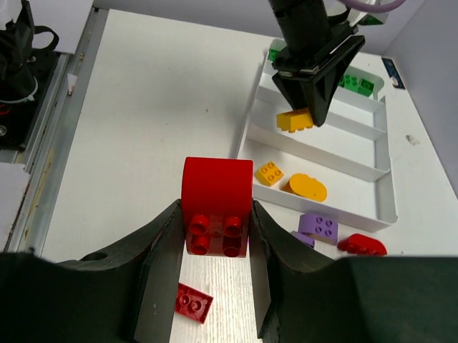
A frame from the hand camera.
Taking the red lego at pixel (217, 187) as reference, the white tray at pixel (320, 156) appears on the right side in the photo.
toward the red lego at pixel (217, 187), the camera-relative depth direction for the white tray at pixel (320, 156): closer
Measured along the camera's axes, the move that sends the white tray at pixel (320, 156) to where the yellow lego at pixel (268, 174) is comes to 9.7 cm left, 3.1 cm down and 4.1 cm back.
